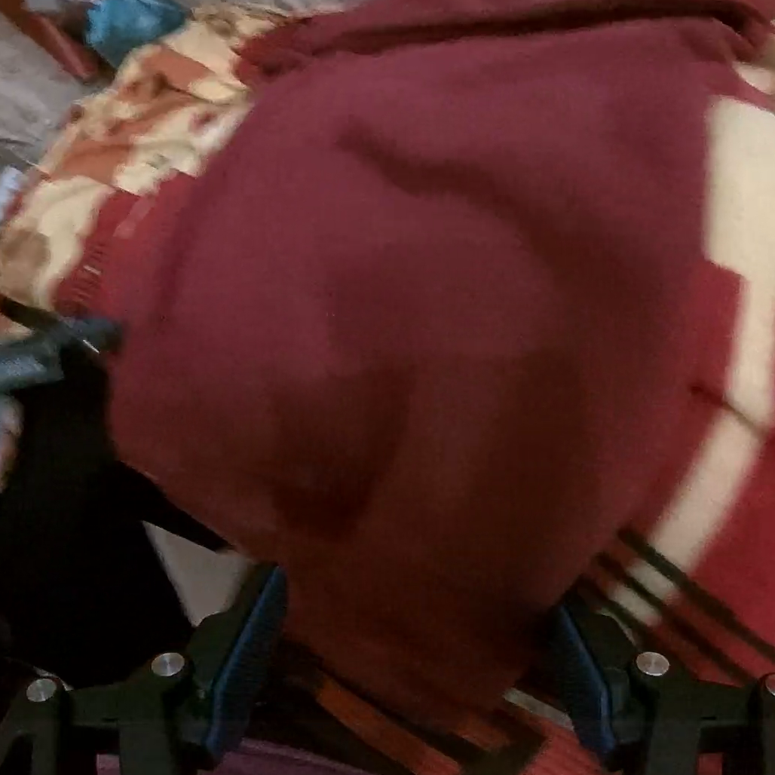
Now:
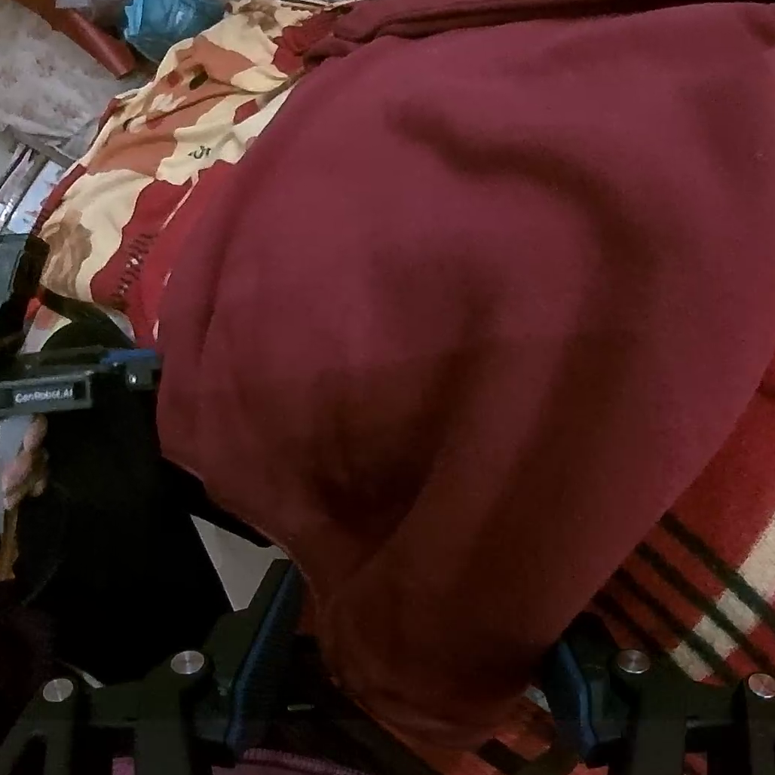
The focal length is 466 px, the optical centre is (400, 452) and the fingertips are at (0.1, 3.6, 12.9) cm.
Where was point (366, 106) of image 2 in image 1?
[319, 121]
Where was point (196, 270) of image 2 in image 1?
[152, 280]
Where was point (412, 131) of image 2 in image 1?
[364, 146]
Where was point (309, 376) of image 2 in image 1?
[264, 381]
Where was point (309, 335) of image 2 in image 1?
[263, 342]
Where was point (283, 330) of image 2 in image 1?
[238, 338]
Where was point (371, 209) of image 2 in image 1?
[322, 222]
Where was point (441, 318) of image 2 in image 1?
[386, 325]
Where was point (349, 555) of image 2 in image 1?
[316, 556]
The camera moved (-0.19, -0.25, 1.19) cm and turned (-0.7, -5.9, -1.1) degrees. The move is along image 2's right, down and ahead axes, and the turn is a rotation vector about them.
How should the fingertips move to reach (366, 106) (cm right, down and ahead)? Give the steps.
Match in image 1: (319, 121)
Lens distortion: too large to triangulate
Depth ≈ 19.3 cm
Right of the camera ≈ -1.8 cm
Down from the camera ≈ -18.0 cm
Offset = (right, down, depth) − fingertips = (-1.8, -18.0, 19.3) − (0.1, 3.6, 12.9) = (-1.9, -21.6, 6.4) cm
Between the fingers? no
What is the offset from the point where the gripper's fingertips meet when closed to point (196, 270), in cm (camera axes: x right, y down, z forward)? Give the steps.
Match in image 1: (152, 280)
Lens distortion: too large to triangulate
Depth ≈ 24.3 cm
Right of the camera ≈ -12.2 cm
Down from the camera ≈ -10.9 cm
Offset = (right, down, depth) − fingertips = (-12.2, -10.9, 24.3) − (0.1, 3.6, 12.9) = (-12.3, -14.5, 11.4) cm
Between the fingers? no
